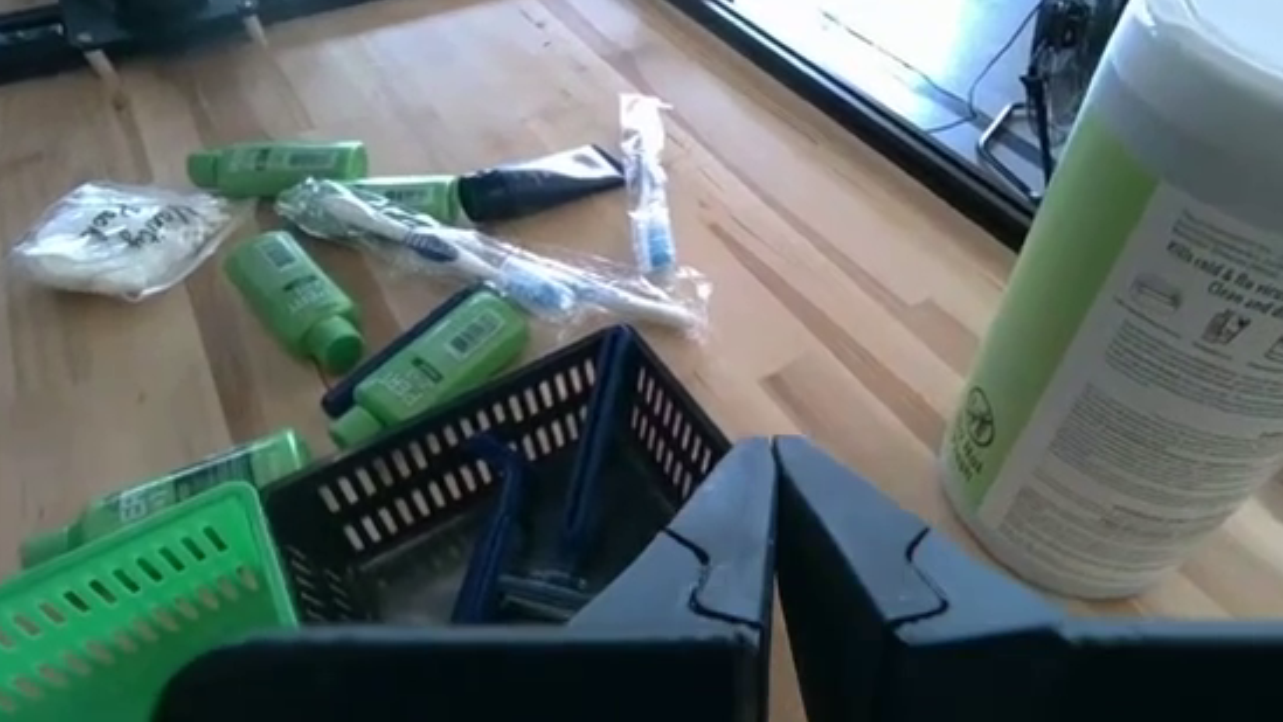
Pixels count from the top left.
Should the operator aim the camera further right or left to frame the green bottle at column 302, row 304 in the middle? Answer: left
From the middle of the image, which direction, right or left, should a sideways sweep go so that it meets the cap at column 333, row 339 on its way to the border? Answer: left
